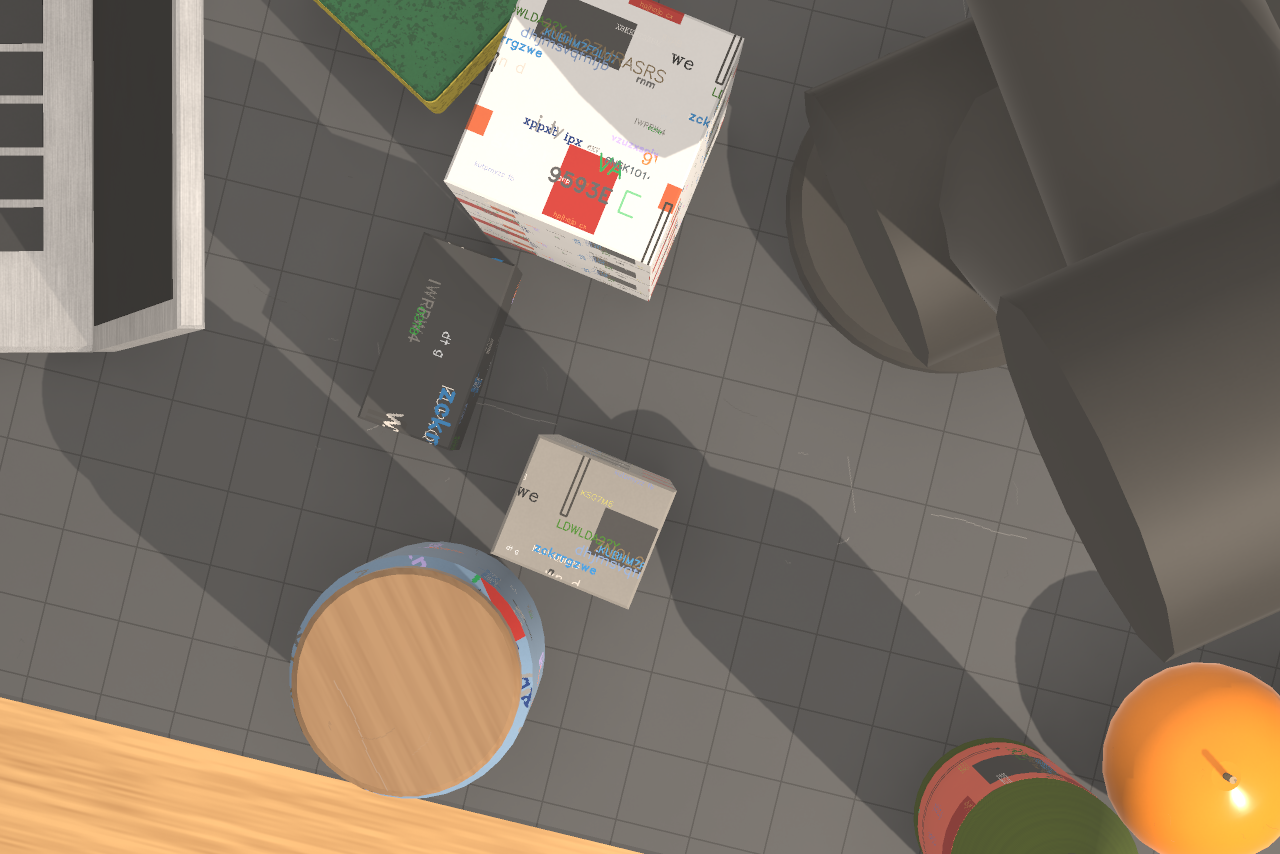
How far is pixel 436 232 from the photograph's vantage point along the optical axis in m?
0.935

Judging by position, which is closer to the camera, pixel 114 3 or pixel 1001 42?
pixel 1001 42

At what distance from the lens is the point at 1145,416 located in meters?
0.529

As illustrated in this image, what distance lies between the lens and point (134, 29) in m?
0.810

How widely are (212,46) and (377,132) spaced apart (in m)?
0.069

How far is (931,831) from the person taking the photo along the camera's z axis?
877 mm

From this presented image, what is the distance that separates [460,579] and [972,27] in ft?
0.785

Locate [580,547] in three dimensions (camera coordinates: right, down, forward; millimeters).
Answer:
(-18, 36, 747)

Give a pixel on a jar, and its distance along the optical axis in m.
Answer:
[417,669], 0.804 m

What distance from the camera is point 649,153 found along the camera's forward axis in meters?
0.738

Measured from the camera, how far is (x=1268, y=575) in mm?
542

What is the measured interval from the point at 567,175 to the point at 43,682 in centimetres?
32.7

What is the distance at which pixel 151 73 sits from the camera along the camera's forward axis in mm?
774

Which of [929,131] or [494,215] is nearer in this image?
[929,131]

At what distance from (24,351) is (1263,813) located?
473 millimetres

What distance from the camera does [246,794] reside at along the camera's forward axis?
1683 mm

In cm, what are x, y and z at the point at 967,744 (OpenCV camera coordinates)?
(12.1, 11.7, 92.9)

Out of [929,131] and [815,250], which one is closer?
[929,131]
